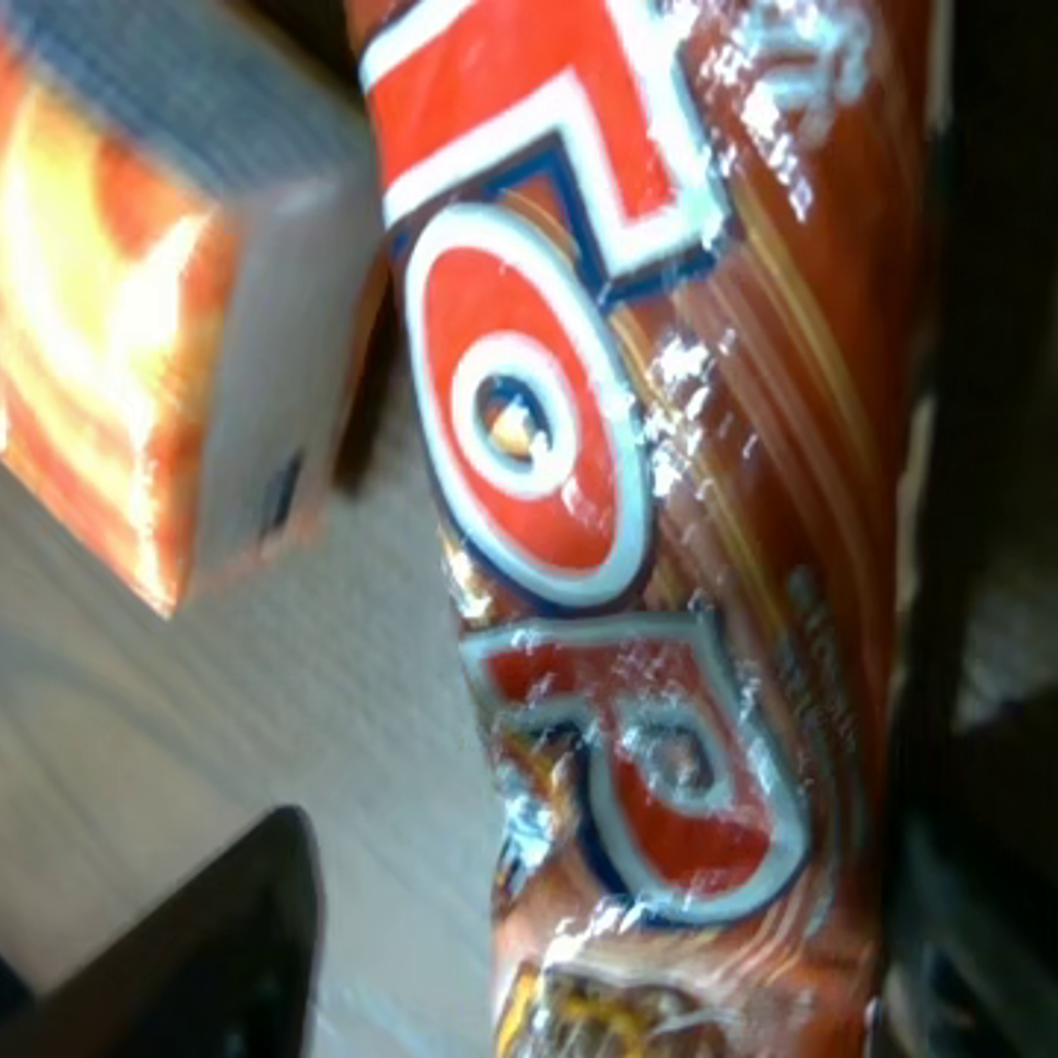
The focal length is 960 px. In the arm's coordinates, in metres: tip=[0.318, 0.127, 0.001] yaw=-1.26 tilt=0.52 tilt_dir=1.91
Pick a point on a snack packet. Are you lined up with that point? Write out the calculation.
Snack packet: at (653, 151)
Spot straight below the gripper: (589, 875)
Gap right in the image ~ 0.008 m
Gap up in the image ~ 0.068 m
Image right, in the arm's axes = (cos(yaw), sin(yaw)) = (cos(-1.26), sin(-1.26)) = (0.306, -0.952)
Image up, in the arm's axes = (-sin(yaw), cos(yaw)) = (0.952, 0.306)
Move = gap right * image right + gap up * image up = 0.008 * (0.306, -0.952) + 0.068 * (0.952, 0.306) = (0.067, 0.013) m
Goal = tip + move = (0.318, 0.127) + (0.067, 0.013) = (0.385, 0.140) m
Length of the move = sqrt(0.067**2 + 0.013**2) = 0.068 m
Lined up (within 0.02 m)? 0.068 >= 0.02, so no
